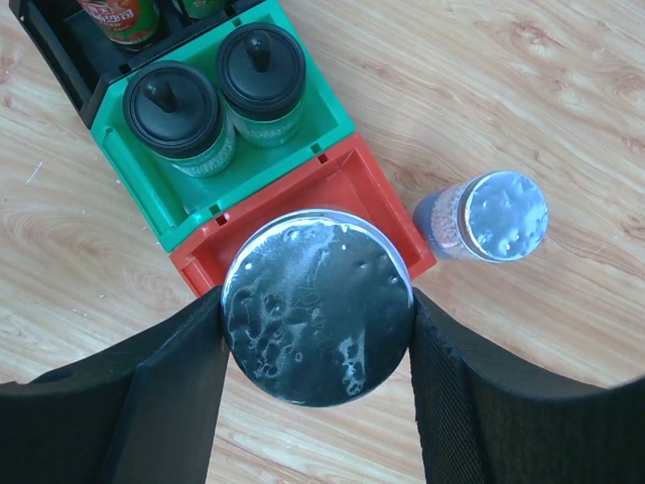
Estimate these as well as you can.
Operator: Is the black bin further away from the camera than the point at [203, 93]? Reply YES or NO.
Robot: YES.
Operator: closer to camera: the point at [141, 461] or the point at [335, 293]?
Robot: The point at [141, 461].
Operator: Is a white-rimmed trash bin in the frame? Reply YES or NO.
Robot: NO.
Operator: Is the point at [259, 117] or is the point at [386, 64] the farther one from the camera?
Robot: The point at [386, 64].
